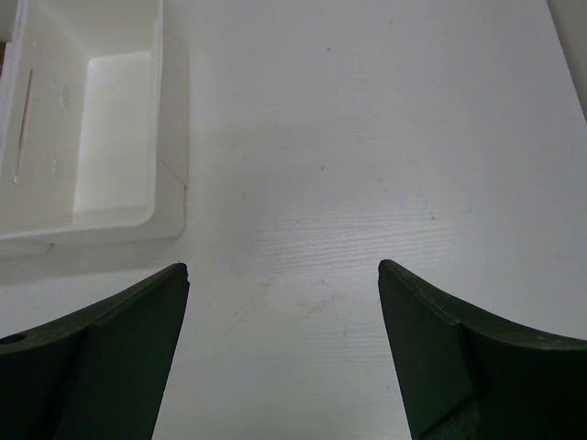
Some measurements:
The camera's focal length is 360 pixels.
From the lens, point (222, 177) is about 0.390 m away.
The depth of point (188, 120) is 0.412 m.
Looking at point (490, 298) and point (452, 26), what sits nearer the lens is point (490, 298).
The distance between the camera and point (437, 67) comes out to 0.411 m.
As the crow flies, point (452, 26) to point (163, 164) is 0.369 m.
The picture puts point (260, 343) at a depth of 0.340 m.
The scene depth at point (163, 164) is 0.320 m.
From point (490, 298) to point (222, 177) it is 0.292 m.
